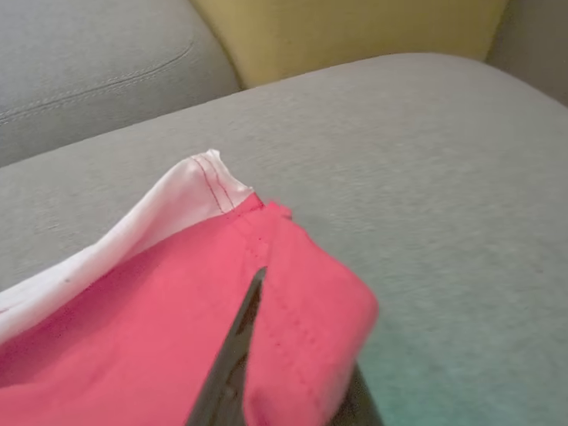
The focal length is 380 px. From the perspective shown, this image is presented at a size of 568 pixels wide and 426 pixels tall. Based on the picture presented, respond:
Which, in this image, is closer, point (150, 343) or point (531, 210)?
point (150, 343)

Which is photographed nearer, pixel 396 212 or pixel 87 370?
pixel 87 370

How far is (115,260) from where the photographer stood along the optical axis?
147 millimetres

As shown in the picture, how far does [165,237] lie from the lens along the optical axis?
0.16m

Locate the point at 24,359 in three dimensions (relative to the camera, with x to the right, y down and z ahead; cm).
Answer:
(-9.7, 5.4, 13.5)

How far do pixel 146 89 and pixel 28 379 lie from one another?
31.6 centimetres

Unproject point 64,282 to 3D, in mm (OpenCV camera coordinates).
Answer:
(-83, 26, 140)

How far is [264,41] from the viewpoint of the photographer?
0.39 meters

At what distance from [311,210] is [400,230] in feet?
0.14

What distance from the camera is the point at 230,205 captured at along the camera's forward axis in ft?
0.53

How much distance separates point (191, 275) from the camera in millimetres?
145

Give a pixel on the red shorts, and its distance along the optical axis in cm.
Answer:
(56,400), 12.1 cm

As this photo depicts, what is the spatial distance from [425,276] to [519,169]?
0.308 ft

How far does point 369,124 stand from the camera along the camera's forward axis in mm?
245

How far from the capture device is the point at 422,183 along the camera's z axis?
202mm

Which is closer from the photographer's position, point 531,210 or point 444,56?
point 531,210

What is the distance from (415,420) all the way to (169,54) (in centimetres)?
39.3

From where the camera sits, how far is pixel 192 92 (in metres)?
0.41
